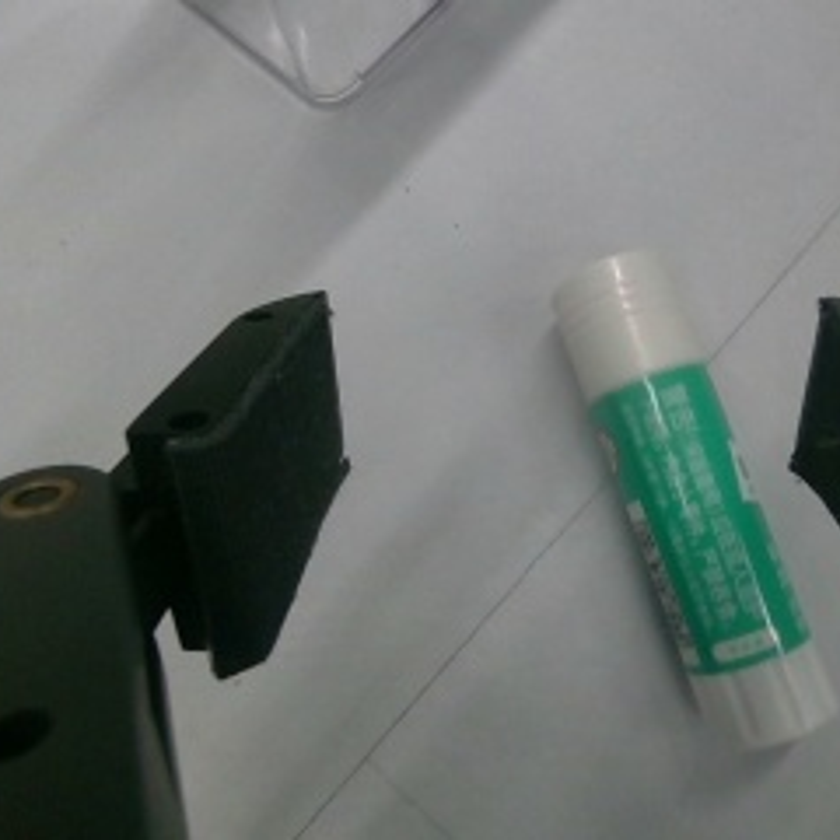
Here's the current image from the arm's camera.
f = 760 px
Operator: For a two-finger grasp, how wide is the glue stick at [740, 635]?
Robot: I'd put it at 2.3 centimetres.
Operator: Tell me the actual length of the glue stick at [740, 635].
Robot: Looks like 9.5 centimetres.
